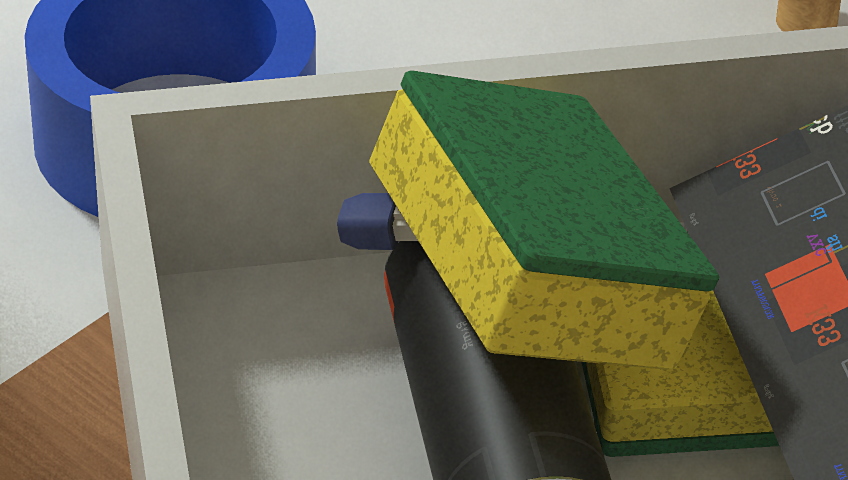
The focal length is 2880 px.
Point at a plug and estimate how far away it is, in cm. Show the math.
Position in the image: (372, 222)
Edge pixels: (337, 221), (405, 221)
Span in pixels = 405 - 337 = 68 px
Physical span ≈ 2.2 cm
Distance from the camera = focal length · physical span / span in pixels = 2880 · 2.2 / 68 = 93.2 cm
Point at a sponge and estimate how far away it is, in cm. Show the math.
Position in the image: (541, 223)
Edge pixels: (421, 72), (645, 367)
Span in pixels = √((645 - 421)² + (367 - 72)²) = 370 px
Physical span ≈ 12.2 cm
Distance from the camera = focal length · physical span / span in pixels = 2880 · 12.2 / 370 = 95.0 cm
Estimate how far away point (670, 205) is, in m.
1.020
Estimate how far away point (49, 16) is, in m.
1.036
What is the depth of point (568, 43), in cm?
111.0
